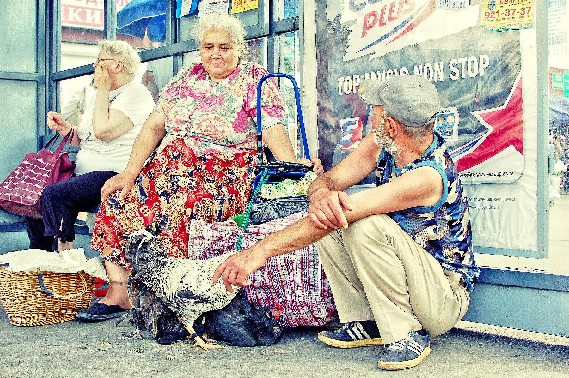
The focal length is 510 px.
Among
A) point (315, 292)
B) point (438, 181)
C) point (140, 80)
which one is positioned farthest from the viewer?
point (140, 80)

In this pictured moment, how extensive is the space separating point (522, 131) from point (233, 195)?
1665 mm

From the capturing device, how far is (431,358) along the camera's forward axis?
2.27 metres

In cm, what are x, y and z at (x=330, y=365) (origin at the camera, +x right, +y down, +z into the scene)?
(20, 76, 219)

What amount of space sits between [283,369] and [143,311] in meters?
0.83

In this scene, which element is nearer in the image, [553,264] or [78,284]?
[553,264]

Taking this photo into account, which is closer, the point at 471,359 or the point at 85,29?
the point at 471,359

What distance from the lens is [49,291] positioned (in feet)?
9.84

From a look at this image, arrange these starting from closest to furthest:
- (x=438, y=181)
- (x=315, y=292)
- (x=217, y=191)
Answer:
(x=438, y=181) < (x=315, y=292) < (x=217, y=191)

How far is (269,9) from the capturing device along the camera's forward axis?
384 cm

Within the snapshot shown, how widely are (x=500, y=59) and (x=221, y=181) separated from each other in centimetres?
170

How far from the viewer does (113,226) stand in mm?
3174

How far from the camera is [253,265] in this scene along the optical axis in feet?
6.99

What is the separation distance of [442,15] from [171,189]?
1.84 m

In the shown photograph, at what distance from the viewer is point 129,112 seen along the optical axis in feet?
12.8

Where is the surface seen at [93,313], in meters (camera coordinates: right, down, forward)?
(-1.15, 0.75, 3.08)

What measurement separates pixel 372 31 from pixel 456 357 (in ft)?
6.17

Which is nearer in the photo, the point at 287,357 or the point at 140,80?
the point at 287,357

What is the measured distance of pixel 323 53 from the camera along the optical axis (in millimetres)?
3342

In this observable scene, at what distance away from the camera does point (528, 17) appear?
242 centimetres

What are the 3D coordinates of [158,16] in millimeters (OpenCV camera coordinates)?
(-1150, -1577, 4672)

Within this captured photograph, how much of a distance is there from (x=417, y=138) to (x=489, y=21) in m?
0.79

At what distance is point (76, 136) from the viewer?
426 cm
